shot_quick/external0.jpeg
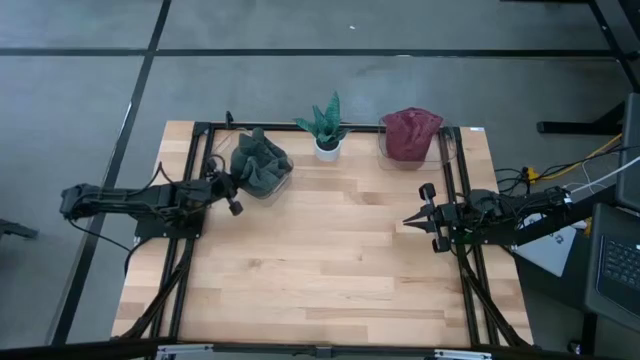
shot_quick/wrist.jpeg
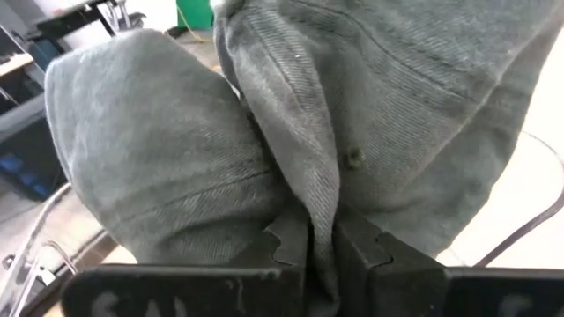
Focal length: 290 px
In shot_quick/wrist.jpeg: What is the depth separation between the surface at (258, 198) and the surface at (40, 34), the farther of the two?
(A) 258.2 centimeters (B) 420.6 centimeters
A

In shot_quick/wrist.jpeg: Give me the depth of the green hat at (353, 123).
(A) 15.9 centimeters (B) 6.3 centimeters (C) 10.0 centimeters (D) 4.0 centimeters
C

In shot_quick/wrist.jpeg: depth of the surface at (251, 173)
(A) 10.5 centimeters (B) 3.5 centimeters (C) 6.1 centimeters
A

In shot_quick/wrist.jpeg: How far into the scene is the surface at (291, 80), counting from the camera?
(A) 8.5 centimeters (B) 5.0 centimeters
A

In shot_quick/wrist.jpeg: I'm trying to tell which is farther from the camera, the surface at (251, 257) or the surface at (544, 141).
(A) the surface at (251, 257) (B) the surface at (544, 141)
B

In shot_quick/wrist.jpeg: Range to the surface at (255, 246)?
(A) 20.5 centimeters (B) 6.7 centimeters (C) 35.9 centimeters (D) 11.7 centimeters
B

